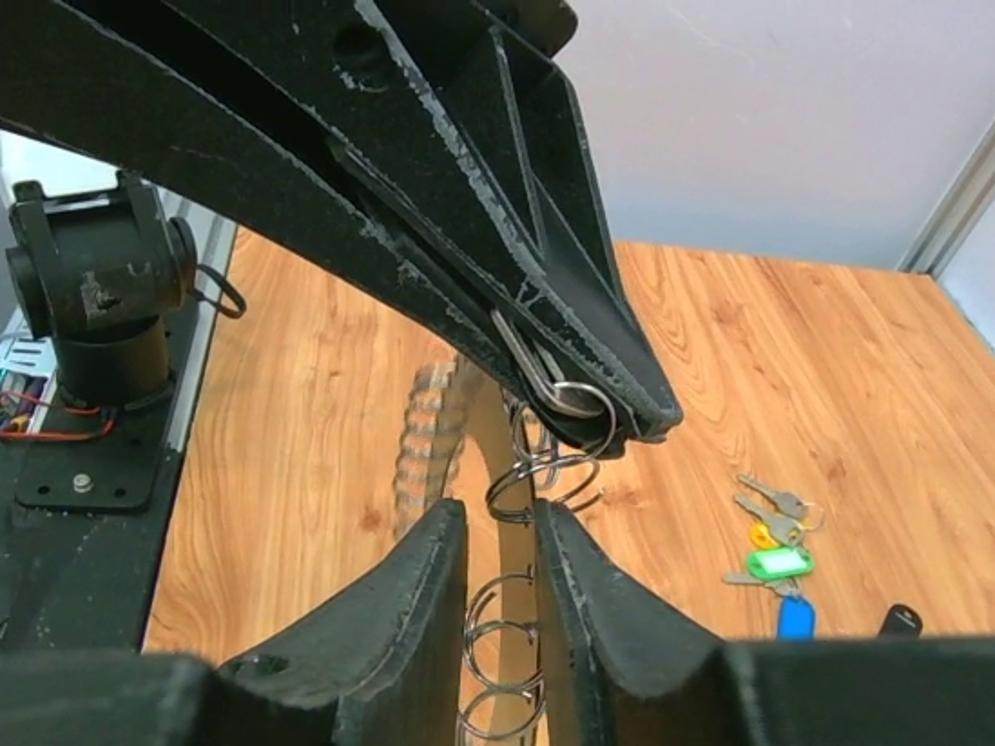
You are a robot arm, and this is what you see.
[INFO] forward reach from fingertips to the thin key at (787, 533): 20.5 cm.
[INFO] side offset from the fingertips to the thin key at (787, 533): Right by 19.5 cm.
